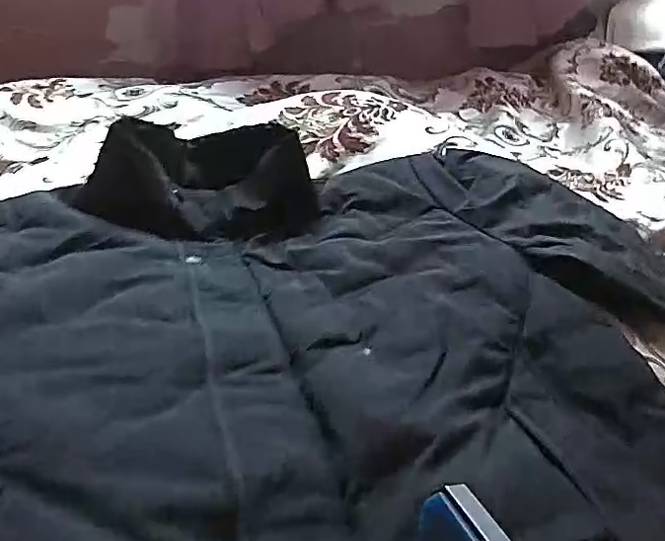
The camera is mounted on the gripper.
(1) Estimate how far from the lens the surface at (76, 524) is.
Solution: 24.7 cm
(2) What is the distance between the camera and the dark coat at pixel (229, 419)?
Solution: 32.9 cm
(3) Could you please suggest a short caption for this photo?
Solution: Padded jacket on floral fabric
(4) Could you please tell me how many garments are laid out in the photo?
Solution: There is one garment laid out.
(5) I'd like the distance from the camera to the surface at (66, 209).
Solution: 52.0 cm
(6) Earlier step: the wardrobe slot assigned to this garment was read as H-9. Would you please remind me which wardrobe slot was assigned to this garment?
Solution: The assigned wardrobe slot was H-9.
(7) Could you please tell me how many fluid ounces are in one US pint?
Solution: 16 US fluid ounces
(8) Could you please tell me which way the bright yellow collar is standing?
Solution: The collar isn't bright yellow; it is black, and it is standing upward.
